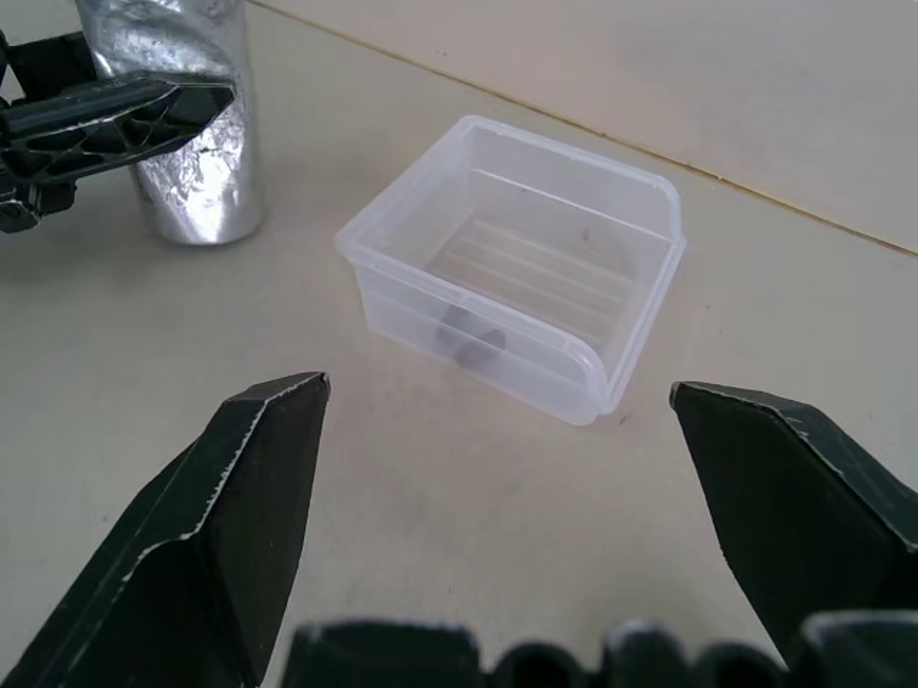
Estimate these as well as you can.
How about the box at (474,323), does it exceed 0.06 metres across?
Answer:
yes
